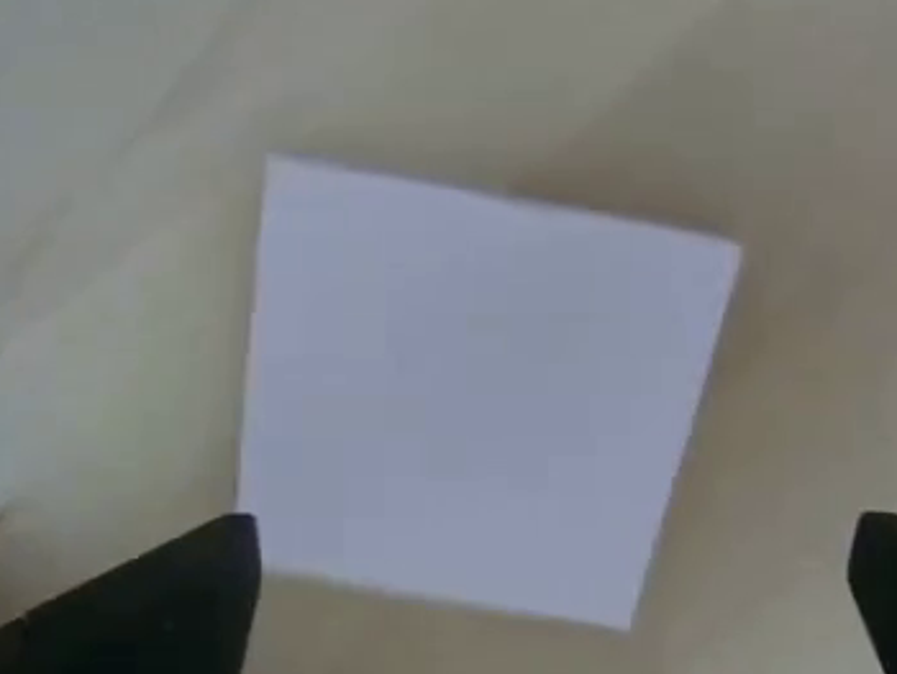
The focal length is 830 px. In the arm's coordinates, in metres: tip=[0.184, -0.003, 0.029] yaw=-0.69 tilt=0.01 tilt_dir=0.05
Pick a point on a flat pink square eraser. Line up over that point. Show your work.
Flat pink square eraser: pixel (480, 393)
Going straight down, the gripper lands at: (528, 439)
Offset right in the picture ~ -0.008 m
Offset up in the picture ~ 0.009 m
Picture right, in the arm's axes = (cos(yaw), sin(yaw)) = (cos(-0.69), sin(-0.69)) = (0.771, -0.637)
Picture up, in the arm's axes = (-sin(yaw), cos(yaw)) = (0.637, 0.771)
Move = offset right * picture right + offset up * picture up = -0.008 * (0.771, -0.637) + 0.009 * (0.637, 0.771) = (0.000, 0.012) m
New position = tip + move = (0.184, -0.003) + (0.000, 0.012) = (0.184, 0.009) m
Length of the move = sqrt(0.000**2 + 0.012**2) = 0.012 m
Lined up before moving (within 0.02 m)? 0.012 < 0.02, so yes
